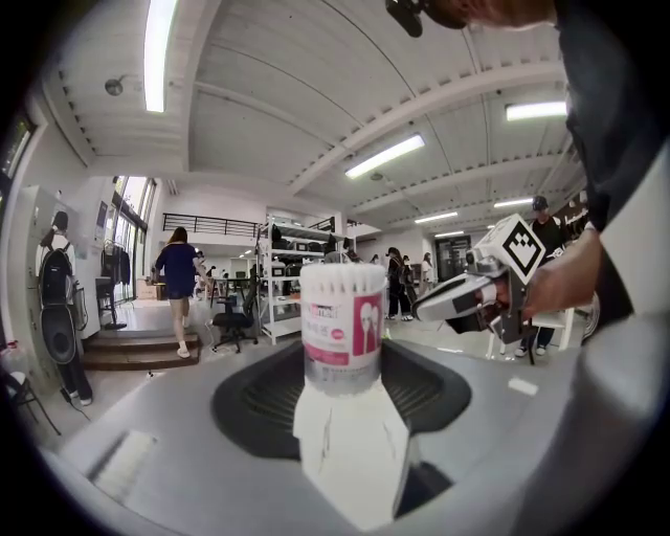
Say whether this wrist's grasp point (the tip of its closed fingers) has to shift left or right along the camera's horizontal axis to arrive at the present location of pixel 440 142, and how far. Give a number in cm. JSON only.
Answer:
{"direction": "right", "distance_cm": 149.5}

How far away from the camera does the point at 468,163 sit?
1.988 m

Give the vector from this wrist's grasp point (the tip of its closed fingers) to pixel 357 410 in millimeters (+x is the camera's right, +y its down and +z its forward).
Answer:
(41, 294, 183)

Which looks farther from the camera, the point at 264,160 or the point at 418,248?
the point at 418,248

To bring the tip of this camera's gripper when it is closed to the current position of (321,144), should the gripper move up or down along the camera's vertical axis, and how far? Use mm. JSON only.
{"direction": "up", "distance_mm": 1788}

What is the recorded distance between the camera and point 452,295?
16.8 cm

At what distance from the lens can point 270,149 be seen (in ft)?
6.208

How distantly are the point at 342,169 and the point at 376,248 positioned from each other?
3823 mm

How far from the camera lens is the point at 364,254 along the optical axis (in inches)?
238.65

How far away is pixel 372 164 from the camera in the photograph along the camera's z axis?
190.6cm

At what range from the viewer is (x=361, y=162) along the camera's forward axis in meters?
1.899

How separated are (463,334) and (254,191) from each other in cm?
443.2

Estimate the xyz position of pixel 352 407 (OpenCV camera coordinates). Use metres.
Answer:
(0.037, 0.349, 0.305)

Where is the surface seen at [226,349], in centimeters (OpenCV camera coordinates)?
(-156.2, 118.6, 179.6)

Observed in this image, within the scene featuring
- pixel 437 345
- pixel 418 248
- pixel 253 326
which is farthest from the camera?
pixel 418 248

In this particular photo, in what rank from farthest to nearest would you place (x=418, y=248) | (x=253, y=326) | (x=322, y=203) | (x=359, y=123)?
(x=418, y=248) > (x=322, y=203) > (x=253, y=326) > (x=359, y=123)

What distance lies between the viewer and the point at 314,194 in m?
3.418

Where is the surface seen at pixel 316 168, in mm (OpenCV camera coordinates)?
(-334, -1605, 2321)

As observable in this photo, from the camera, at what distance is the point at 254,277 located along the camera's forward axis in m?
2.269

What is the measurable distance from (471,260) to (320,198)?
12.282 ft

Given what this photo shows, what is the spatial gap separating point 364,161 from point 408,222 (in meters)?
3.878

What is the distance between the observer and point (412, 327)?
8.671 feet

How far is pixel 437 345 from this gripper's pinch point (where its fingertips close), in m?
2.456

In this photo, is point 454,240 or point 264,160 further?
point 454,240

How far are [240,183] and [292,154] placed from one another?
3.626 feet

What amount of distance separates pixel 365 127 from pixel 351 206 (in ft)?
8.810
